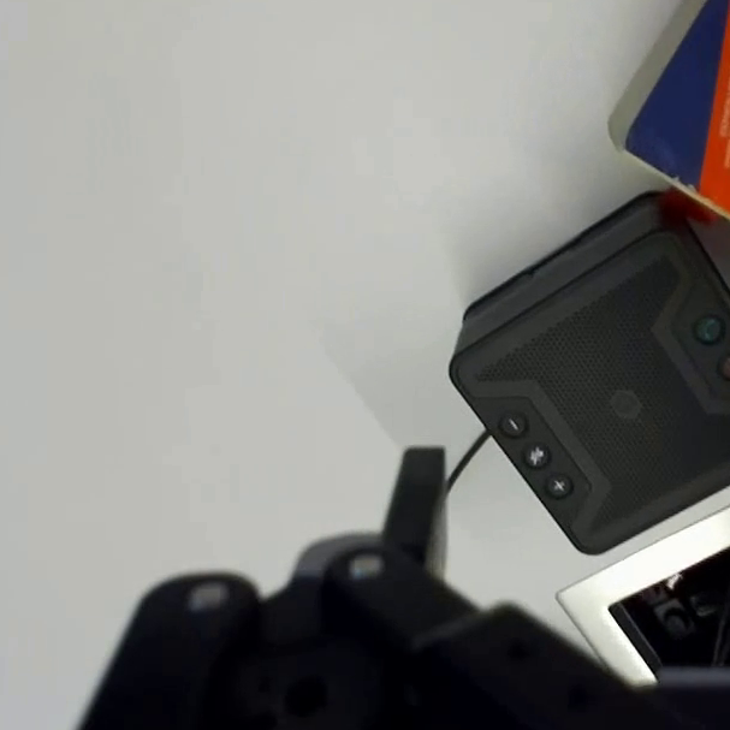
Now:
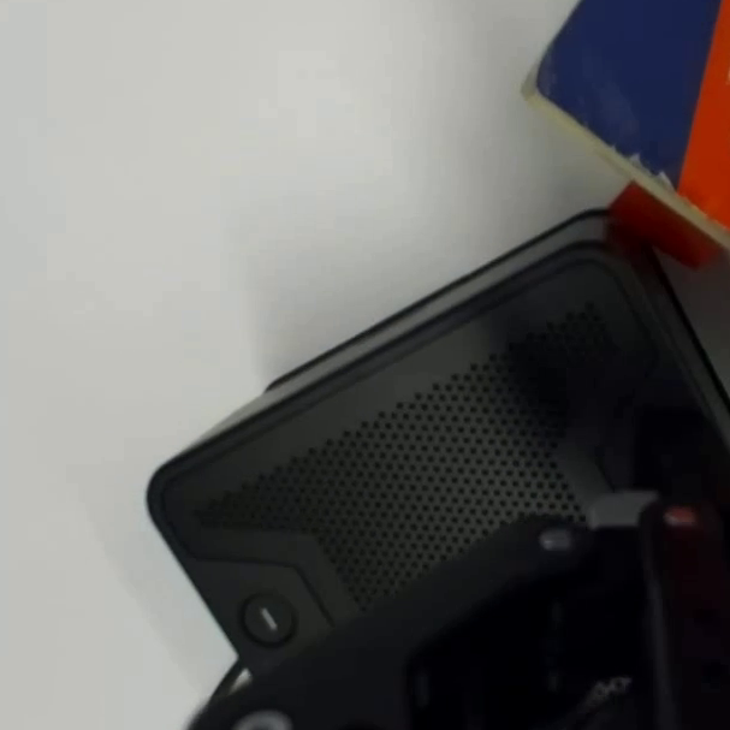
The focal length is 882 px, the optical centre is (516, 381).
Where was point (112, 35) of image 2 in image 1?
[369, 121]
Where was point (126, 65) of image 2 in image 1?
[379, 137]
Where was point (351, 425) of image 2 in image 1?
[550, 326]
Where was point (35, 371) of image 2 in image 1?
[331, 314]
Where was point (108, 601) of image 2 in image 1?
[380, 442]
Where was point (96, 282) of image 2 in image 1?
[366, 260]
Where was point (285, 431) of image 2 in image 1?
[516, 332]
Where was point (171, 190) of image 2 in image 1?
[407, 205]
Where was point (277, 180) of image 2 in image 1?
[468, 194]
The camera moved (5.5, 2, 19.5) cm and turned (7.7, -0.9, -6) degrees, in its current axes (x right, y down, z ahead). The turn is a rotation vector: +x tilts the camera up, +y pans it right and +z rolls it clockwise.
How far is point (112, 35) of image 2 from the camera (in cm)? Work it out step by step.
In image 1: (369, 121)
Lens distortion: small
Corrected for the turn = (369, 121) rotated by (-7.7, 0.9, 6) degrees = (408, 233)
Disparity in x = 408 - 112 = 296 px
Pixels from centre = 408 - 516 = -108 px
Depth = (focal length * move right - pixels from centre * move ahead) / disparity = (882 * 5.5 - (-108) * 19.5) / 296 = (4851 - (-2106)) / 296 = 6957 / 296 = 23.5 cm
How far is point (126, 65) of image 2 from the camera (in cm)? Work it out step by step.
In image 1: (379, 137)
Lens distortion: small
Corrected for the turn = (379, 137) rotated by (-7.7, 0.9, 6) degrees = (416, 249)
Disparity in x = 416 - 126 = 290 px
Pixels from centre = 416 - 516 = -100 px
Depth = (focal length * move right - pixels from centre * move ahead) / disparity = (882 * 5.5 - (-100) * 19.5) / 290 = (4851 - (-1950)) / 290 = 6801 / 290 = 23.5 cm
